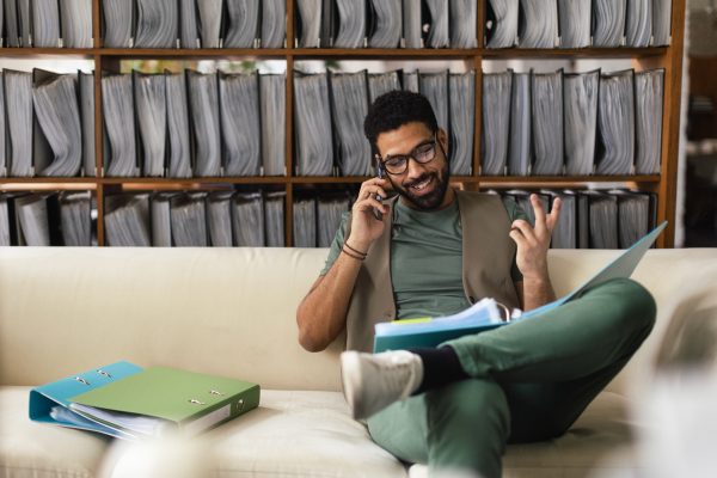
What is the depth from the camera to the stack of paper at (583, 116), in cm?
198.5
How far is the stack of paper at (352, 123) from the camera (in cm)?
199.8
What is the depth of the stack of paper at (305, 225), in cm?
208.4
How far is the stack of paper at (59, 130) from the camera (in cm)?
200.2
